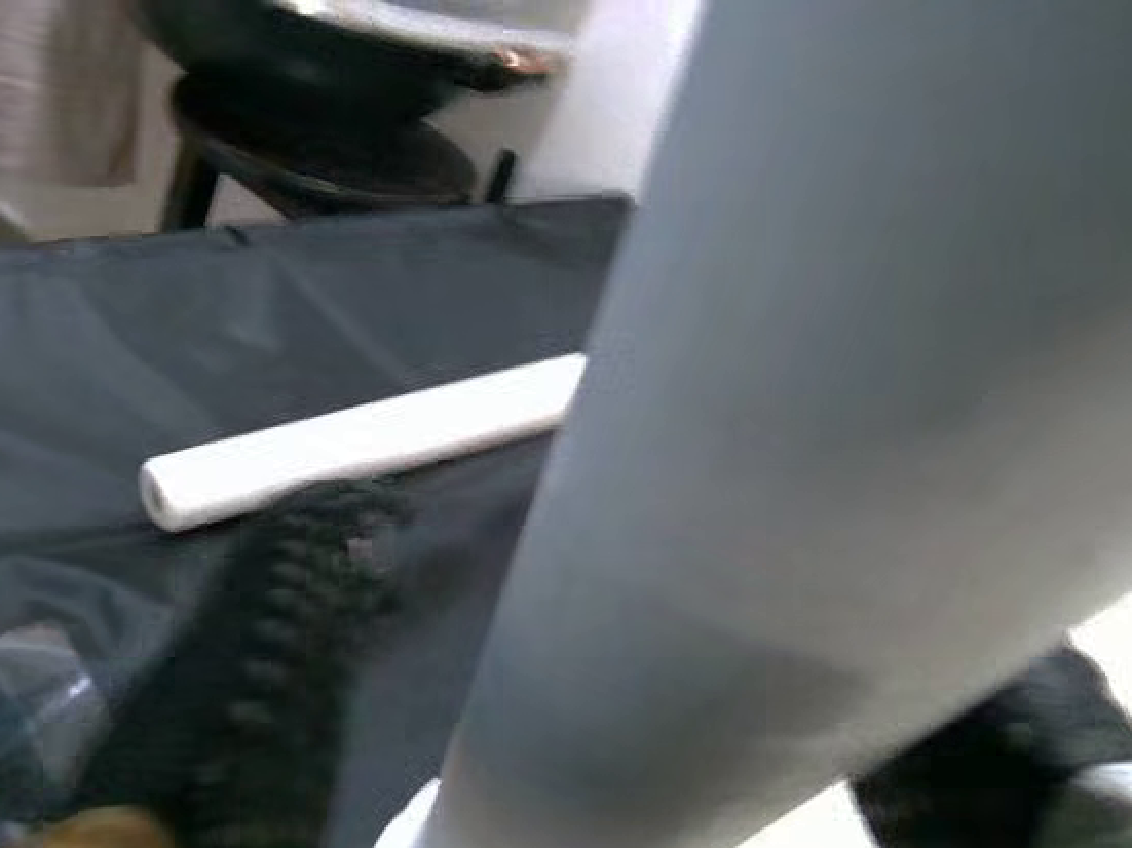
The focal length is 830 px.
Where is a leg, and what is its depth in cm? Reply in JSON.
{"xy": [769, 454], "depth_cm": 5.7}
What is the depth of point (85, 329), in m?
0.366
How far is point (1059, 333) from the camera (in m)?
0.042
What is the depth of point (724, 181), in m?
0.052
